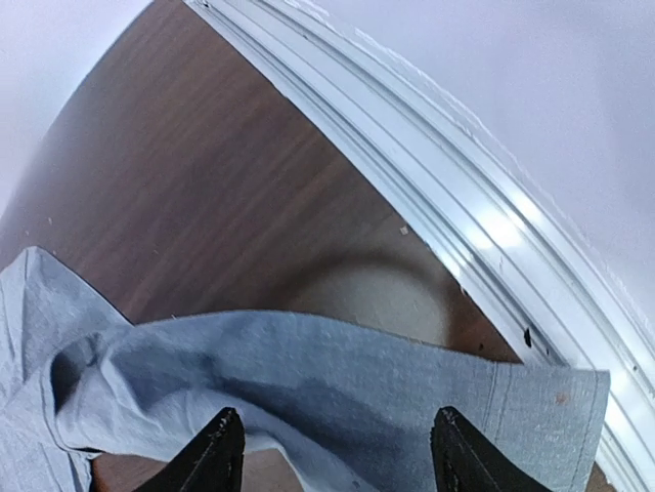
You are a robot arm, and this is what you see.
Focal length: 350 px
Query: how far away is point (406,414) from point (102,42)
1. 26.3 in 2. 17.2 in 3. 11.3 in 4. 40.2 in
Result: 2
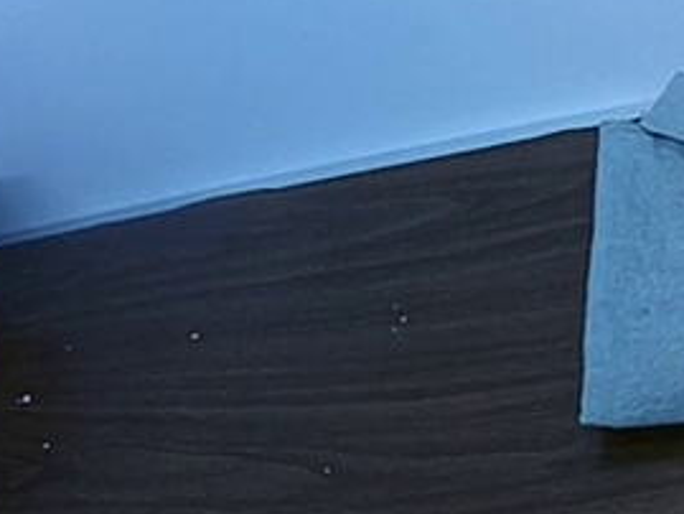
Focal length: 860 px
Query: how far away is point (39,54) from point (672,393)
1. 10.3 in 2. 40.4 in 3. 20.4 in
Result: 3
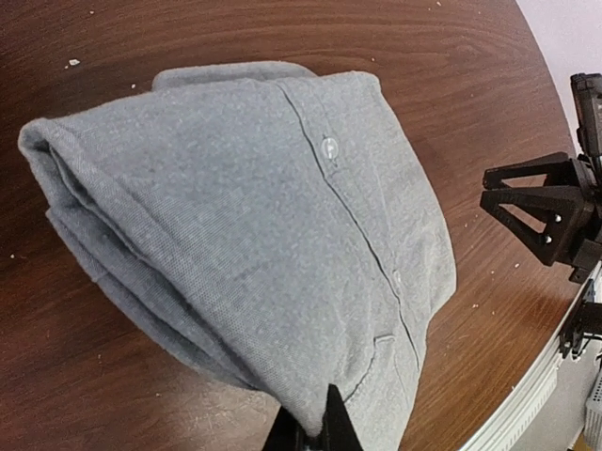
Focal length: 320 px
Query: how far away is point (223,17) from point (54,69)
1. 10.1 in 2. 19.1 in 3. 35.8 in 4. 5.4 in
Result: 4
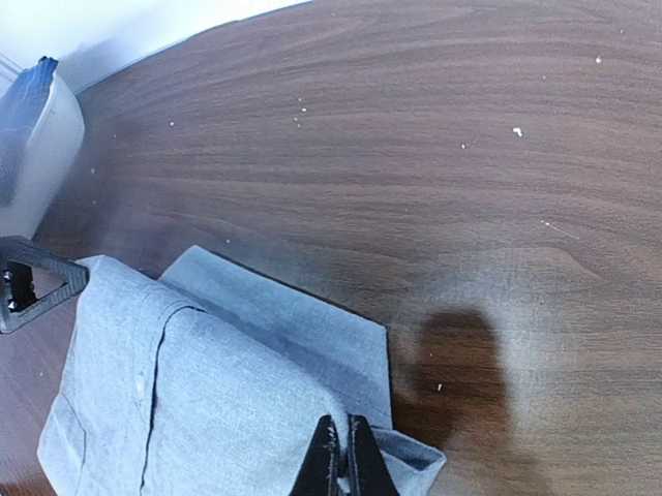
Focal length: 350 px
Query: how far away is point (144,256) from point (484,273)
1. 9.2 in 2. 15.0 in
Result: 1
